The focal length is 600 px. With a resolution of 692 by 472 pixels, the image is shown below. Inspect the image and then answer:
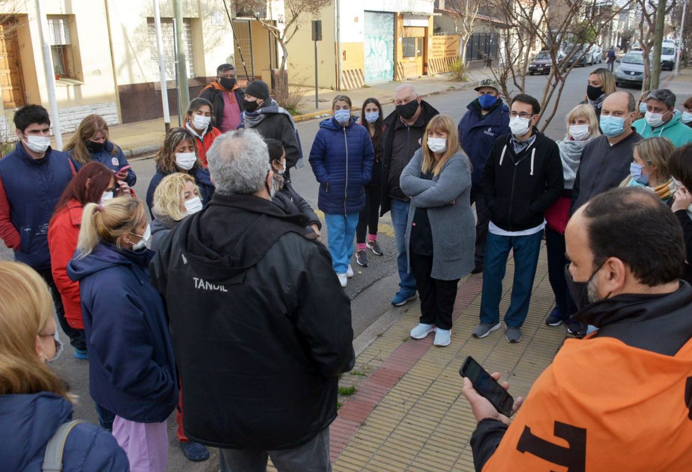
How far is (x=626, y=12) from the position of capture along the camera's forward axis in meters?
9.03

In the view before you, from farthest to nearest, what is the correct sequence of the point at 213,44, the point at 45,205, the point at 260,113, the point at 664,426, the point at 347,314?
the point at 213,44 → the point at 260,113 → the point at 45,205 → the point at 347,314 → the point at 664,426

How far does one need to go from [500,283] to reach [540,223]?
22.6 inches

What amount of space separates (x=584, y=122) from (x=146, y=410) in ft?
13.4

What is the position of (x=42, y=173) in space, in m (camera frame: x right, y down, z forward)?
(-2.30, -0.47, 4.56)

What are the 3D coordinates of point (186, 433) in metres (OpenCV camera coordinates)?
(-0.67, 0.84, 2.54)

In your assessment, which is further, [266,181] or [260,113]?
[260,113]

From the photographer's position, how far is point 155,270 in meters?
2.63

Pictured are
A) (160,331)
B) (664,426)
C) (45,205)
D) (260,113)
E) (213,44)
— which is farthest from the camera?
(213,44)

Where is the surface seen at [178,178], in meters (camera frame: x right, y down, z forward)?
(-1.04, -0.35, 3.72)

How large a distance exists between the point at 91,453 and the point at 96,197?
2461mm

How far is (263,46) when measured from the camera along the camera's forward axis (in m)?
22.6

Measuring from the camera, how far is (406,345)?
480 centimetres

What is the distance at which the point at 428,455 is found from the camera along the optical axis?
3.50m

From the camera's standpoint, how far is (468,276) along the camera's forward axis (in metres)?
6.19

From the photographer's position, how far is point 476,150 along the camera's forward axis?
601 cm

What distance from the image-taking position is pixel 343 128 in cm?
588

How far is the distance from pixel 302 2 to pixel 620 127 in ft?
56.1

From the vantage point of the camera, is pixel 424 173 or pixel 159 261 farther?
pixel 424 173

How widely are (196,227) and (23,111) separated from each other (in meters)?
3.26

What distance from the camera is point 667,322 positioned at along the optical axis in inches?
58.7

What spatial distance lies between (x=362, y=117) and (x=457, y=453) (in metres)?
4.10
